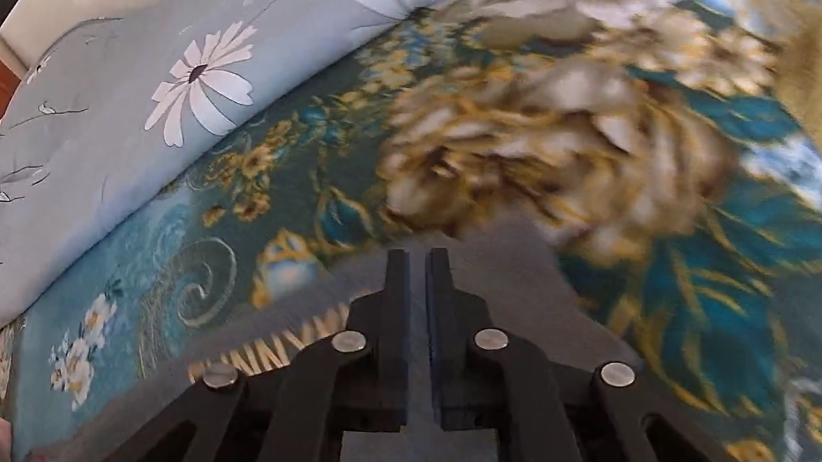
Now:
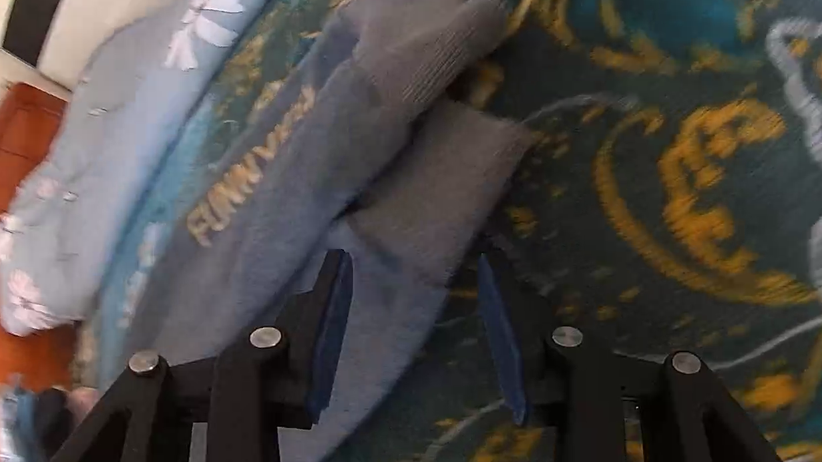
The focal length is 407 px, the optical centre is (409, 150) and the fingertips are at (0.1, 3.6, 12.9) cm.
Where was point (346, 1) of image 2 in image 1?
[406, 186]
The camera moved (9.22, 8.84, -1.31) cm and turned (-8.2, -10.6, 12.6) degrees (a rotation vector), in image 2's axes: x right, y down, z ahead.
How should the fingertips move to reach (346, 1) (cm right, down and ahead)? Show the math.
Match in image 1: (406, 186)
Lens distortion: small
With the camera's turn undone = (406, 186) rotated by (8.2, 10.6, -12.6) degrees = (483, 119)
Disparity in x = 483 − 346 = 137 px
Pixels from centre = 483 − 409 = 74 px
Depth = (focal length × move right − pixels from centre × move ahead) ÷ disparity = (407 × 9.22 − 74 × (-1.31)) ÷ 137 = (3752.54 − (-96.94)) ÷ 137 = 3849.48 ÷ 137 = 28.1 cm
Right of the camera ≈ -4.6 cm
Down from the camera ≈ -11.0 cm
From the fingertips = (right, down, depth) − fingertips = (-4.6, -11.0, 28.1) − (0.1, 3.6, 12.9) = (-4.7, -14.6, 15.2) cm
Would the fingertips close on that exact spot? no
